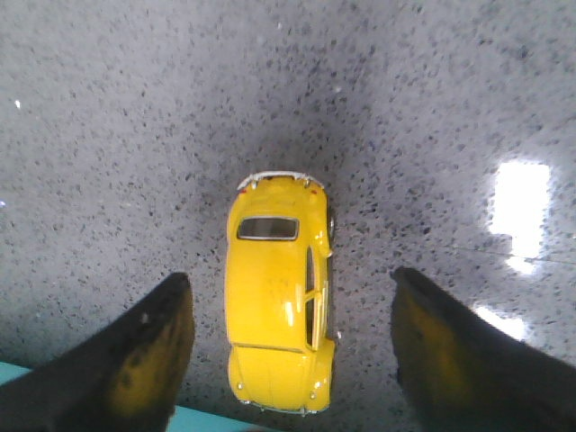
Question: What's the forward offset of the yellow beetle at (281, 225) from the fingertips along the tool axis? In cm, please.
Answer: 6.3cm

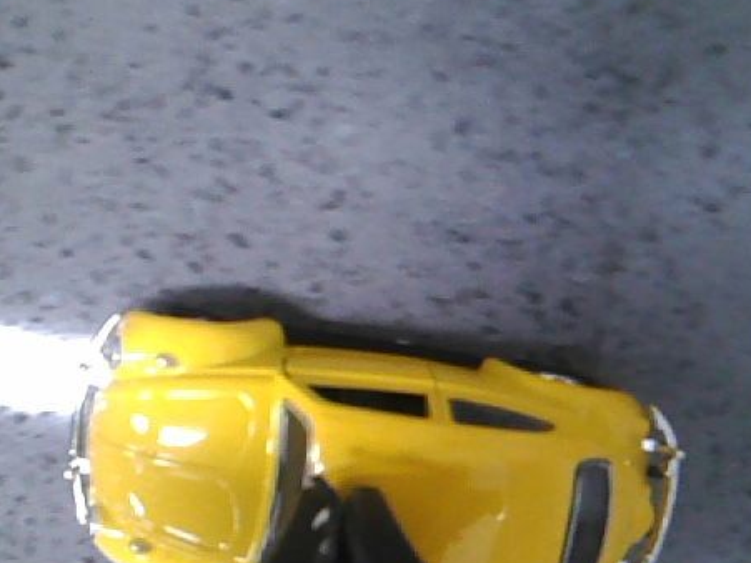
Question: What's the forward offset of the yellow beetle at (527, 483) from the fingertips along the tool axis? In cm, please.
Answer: 1.1cm

